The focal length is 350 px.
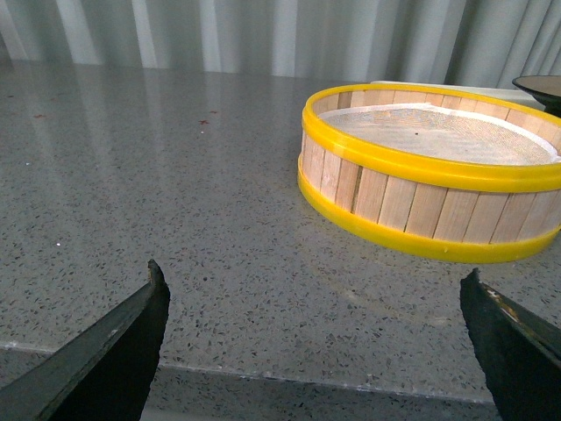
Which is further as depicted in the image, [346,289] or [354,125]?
[354,125]

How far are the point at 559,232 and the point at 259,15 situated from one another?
0.672 m

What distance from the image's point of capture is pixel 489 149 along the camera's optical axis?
1.100 ft

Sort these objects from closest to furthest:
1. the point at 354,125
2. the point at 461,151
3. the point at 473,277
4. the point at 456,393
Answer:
the point at 473,277
the point at 456,393
the point at 461,151
the point at 354,125

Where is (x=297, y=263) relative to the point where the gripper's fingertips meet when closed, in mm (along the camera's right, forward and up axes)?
(2, 121, -9)

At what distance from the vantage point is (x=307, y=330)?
0.178 m

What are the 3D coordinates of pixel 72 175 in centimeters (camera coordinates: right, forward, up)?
(-18.8, 31.4, 3.6)

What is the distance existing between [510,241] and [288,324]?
157 millimetres

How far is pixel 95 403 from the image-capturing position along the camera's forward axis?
6.7 centimetres

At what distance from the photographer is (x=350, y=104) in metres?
0.374

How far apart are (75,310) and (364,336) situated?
0.494 ft

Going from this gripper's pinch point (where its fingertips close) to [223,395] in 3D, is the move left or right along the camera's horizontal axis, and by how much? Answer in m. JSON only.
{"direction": "left", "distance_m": 0.035}

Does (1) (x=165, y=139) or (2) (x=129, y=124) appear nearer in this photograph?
(1) (x=165, y=139)

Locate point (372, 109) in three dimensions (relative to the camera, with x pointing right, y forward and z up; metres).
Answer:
(0.101, 0.385, 0.117)

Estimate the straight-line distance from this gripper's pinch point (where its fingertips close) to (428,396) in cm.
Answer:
9.3

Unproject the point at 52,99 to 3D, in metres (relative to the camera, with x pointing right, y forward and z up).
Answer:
(-0.353, 0.536, 0.180)

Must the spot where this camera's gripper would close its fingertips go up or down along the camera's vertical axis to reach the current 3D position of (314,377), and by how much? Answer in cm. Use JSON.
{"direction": "down", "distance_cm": 5.1}

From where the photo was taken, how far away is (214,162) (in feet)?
1.159

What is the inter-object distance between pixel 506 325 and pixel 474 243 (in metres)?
0.160

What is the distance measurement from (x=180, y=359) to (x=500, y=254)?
0.206 m

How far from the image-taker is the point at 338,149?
0.774ft

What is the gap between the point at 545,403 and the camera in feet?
0.236

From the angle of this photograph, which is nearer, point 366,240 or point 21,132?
point 366,240

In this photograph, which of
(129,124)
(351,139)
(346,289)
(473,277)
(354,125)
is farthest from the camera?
(129,124)

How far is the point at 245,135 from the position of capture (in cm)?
42.9

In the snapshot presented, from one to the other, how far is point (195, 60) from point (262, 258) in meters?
0.678

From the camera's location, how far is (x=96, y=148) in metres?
0.371
